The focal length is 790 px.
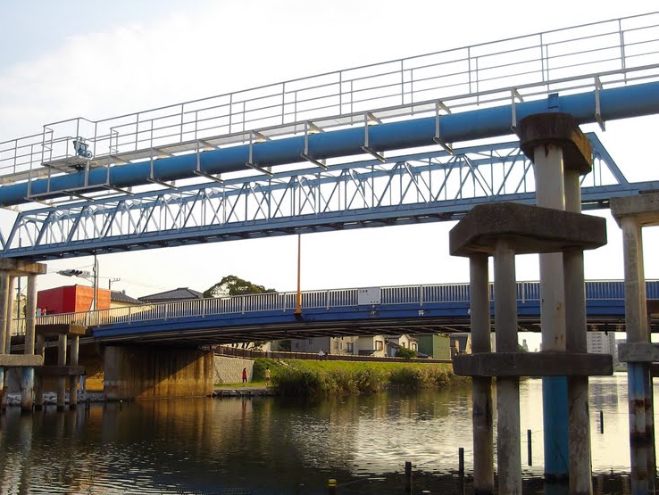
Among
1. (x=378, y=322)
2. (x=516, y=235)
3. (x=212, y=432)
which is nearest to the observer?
(x=516, y=235)

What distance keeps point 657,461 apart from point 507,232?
58.5ft

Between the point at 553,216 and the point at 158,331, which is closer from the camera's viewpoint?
the point at 553,216

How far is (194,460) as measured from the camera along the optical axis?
103ft

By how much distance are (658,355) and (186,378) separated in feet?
192

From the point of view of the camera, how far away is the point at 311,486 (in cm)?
2516

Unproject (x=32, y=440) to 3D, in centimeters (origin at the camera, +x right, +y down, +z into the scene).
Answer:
(-1419, 922, 3772)

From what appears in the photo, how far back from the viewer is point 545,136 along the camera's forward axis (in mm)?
21520

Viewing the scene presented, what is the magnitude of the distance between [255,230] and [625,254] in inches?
816

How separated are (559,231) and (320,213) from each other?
74.0 ft

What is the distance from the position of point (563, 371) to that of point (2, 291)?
44.6 meters

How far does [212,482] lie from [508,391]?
11881 millimetres

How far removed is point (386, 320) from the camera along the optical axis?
5151 cm

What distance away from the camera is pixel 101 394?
67.5m

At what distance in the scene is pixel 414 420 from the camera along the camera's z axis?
53.4 m

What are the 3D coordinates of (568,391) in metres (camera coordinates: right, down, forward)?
(5.99, 3.63, 19.81)

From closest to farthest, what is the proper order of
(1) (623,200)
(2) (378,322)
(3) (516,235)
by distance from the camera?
(3) (516,235), (1) (623,200), (2) (378,322)

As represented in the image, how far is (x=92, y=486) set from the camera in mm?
24876

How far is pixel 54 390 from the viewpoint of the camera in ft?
212

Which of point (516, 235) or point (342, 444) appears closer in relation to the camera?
point (516, 235)

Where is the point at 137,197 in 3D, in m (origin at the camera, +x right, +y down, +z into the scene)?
(-11.41, -2.96, 47.17)

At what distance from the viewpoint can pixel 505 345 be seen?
18.7 metres
